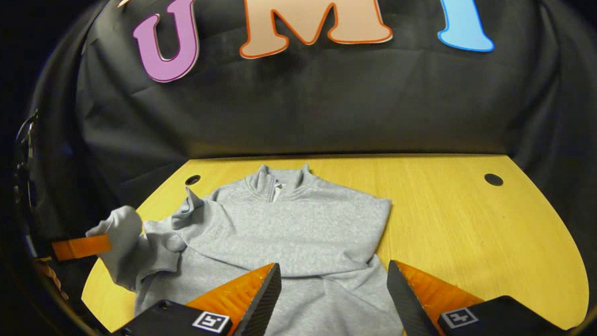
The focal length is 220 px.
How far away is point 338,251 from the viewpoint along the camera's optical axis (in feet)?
0.889

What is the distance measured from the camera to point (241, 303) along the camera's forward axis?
0.089 meters

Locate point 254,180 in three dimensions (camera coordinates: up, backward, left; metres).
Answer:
(-0.032, -0.504, 0.105)

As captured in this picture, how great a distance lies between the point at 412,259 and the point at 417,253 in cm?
1.5

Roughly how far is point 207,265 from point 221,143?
431 mm

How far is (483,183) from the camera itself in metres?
0.363

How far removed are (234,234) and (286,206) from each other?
0.114 meters

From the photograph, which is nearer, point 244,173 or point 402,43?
point 402,43

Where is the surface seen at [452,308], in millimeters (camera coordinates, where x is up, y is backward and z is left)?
(-76, -59, -69)

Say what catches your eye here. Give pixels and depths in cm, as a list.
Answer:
- grey sweatshirt (300,245): 29.4 cm
- yellow wooden table (480,231): 26.3 cm

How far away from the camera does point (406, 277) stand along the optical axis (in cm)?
10.2

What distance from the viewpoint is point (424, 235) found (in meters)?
0.300

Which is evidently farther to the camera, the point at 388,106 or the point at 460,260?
the point at 388,106

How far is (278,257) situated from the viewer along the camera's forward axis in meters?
0.284

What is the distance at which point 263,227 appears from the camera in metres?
0.368

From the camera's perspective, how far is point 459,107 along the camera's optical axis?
42.5cm

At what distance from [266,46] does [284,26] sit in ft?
0.245

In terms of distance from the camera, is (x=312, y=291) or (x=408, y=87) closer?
(x=312, y=291)
